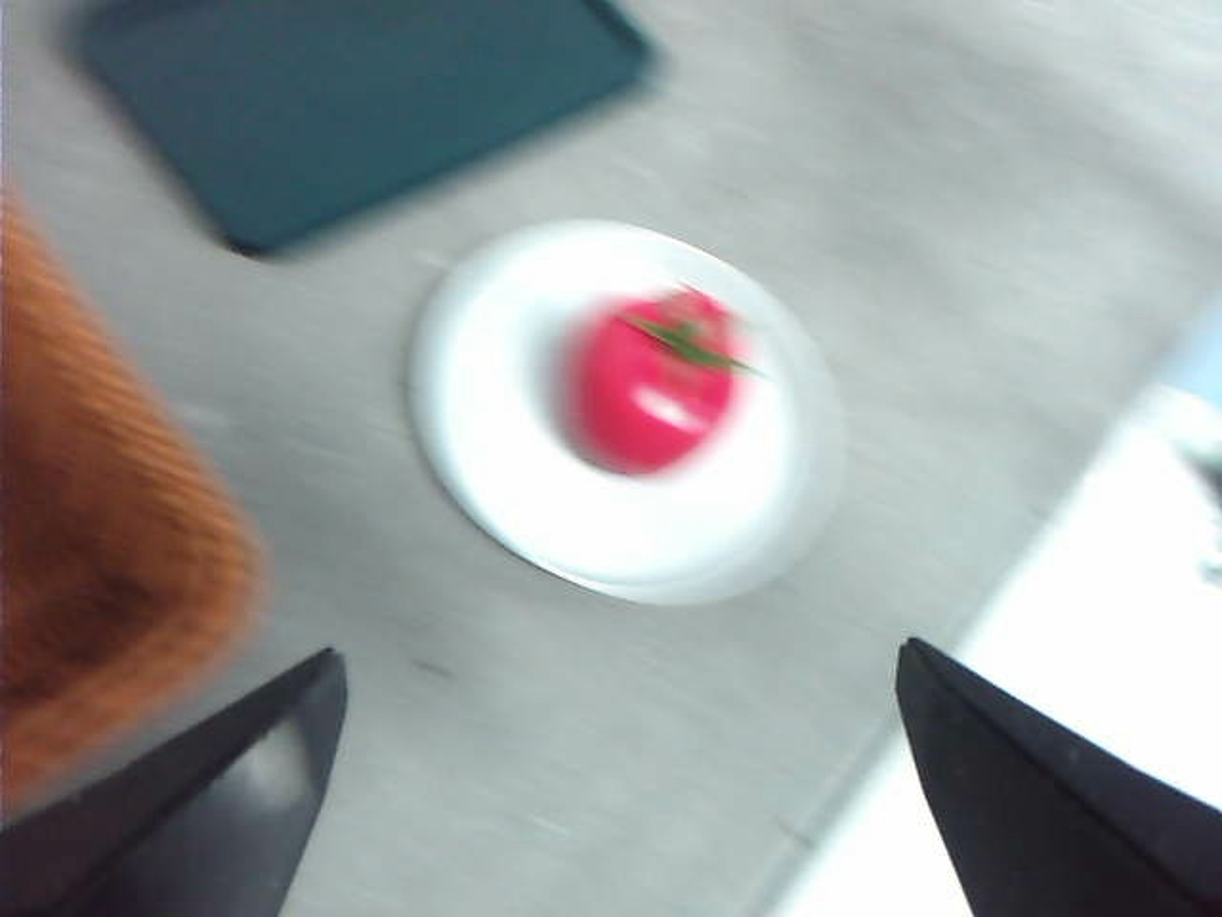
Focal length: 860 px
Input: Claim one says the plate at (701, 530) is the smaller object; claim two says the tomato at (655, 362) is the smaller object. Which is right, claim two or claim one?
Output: Claim two
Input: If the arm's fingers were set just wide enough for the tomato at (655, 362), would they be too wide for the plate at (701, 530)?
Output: No
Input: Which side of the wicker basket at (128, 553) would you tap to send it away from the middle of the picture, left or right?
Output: Right
